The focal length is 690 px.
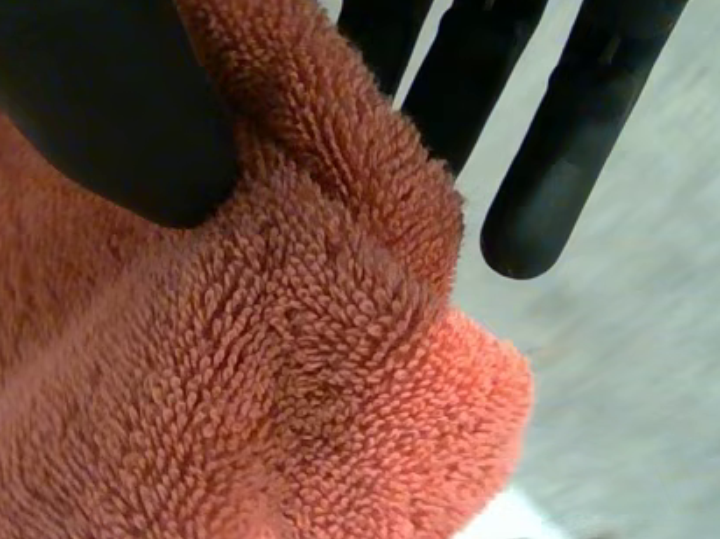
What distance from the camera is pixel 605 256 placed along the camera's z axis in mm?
611

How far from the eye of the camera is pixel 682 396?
619 mm

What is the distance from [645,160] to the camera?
586 mm

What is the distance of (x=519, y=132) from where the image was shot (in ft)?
1.991

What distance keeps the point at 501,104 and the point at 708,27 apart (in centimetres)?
16.5

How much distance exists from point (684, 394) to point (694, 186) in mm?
181

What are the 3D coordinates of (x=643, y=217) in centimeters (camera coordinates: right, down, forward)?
(23.8, -4.4, 59.6)

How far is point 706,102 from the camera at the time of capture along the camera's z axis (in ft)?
1.852

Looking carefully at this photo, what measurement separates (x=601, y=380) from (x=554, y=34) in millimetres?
305

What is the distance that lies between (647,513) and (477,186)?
13.27 inches

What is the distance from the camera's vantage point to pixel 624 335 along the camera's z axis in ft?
2.036

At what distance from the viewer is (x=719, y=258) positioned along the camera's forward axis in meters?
0.587

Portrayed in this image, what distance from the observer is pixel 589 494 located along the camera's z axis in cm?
66.0

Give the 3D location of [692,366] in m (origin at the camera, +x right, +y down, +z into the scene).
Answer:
(0.284, 0.083, 0.611)

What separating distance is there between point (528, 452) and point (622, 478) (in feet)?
0.278

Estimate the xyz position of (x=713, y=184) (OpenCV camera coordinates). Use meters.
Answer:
(0.286, -0.069, 0.577)

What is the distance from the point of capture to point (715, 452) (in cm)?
62.2
